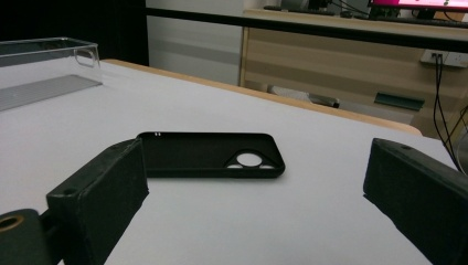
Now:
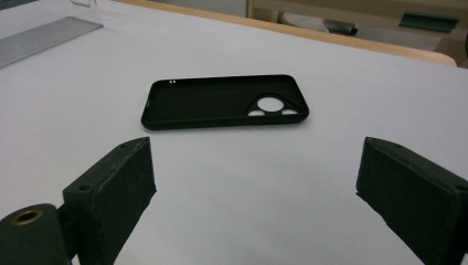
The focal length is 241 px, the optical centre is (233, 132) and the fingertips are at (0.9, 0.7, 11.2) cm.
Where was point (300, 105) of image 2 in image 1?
[277, 161]
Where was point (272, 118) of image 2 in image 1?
[249, 172]
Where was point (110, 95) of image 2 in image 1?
[95, 143]
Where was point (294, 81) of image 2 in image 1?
[272, 139]
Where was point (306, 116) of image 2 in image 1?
[282, 171]
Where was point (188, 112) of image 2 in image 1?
[168, 162]
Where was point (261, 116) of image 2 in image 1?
[239, 169]
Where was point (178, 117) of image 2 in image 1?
[157, 166]
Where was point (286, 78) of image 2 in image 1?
[265, 137]
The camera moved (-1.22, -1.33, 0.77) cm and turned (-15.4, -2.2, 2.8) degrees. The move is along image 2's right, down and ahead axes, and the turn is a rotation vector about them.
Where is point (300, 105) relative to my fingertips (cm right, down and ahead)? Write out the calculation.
In image 1: (277, 161)
Lens distortion: small
Corrected for the turn = (277, 161) rotated by (15.4, 2.2, -2.8) degrees = (287, 93)
Parallax in x = 287 - 300 = -13 px
Pixels from centre = 287 - 233 = 54 px
Depth = (focal length * move right - pixels from centre * move ahead) / parallax = (241 * (-1.22) - 54 * 0.77) / (-13) = (-294.02 - 41.58) / (-13) = -335.6 / (-13) = 25.8 cm
Right of the camera = (x - centre x) * depth / focal length = (300 - 233) * 25.8 / 241 = 7.2 cm
Down from the camera = (y - centre y) * depth / focal length = (105 - 132) * 25.8 / 241 = -2.9 cm
From the fingertips = (right, down, depth) - fingertips = (7.2, -2.9, 25.8) - (0.9, 0.7, 11.2) = (6.3, -3.6, 14.6) cm
Between the fingers? no
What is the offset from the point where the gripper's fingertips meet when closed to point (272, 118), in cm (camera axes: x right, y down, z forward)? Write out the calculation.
In image 1: (249, 172)
Lens distortion: small
Corrected for the turn = (249, 172) rotated by (15.4, 2.2, -2.8) degrees = (259, 106)
Parallax in x = 259 - 272 = -13 px
Pixels from centre = 259 - 233 = 26 px
Depth = (focal length * move right - pixels from centre * move ahead) / parallax = (241 * (-1.22) - 26 * 0.77) / (-13) = (-294.02 - 20.02) / (-13) = -314.04 / (-13) = 24.2 cm
Right of the camera = (x - centre x) * depth / focal length = (272 - 233) * 24.2 / 241 = 3.9 cm
Down from the camera = (y - centre y) * depth / focal length = (118 - 132) * 24.2 / 241 = -1.4 cm
From the fingertips = (right, down, depth) - fingertips = (3.9, -1.4, 24.2) - (0.9, 0.7, 11.2) = (3.0, -2.1, 13.0) cm
Between the fingers? no
